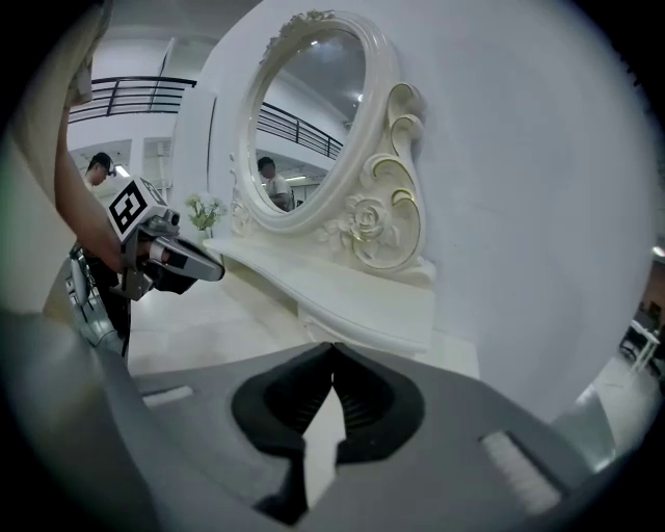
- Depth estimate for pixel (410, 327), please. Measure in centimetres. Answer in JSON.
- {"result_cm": 15.7}
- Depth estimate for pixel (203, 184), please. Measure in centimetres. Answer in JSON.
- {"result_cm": 86.6}
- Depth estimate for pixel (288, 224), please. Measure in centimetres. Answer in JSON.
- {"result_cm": 36.3}
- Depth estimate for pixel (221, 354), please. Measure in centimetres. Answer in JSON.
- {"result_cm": 19.6}
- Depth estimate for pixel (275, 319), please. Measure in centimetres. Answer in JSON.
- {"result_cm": 29.1}
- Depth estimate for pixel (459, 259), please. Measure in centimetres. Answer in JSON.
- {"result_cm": 21.7}
